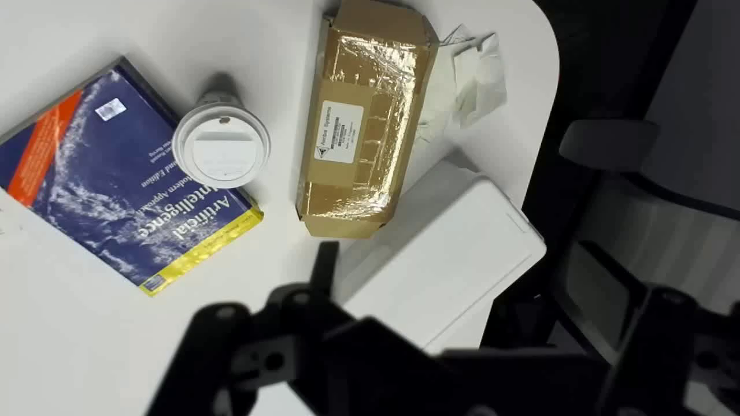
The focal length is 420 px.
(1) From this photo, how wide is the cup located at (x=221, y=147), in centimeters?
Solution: I'd say 9.0 cm.
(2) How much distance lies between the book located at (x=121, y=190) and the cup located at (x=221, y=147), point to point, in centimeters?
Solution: I'd say 16.7 cm.
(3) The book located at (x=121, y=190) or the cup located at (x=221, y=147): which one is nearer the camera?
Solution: Pretty sure it's the cup.
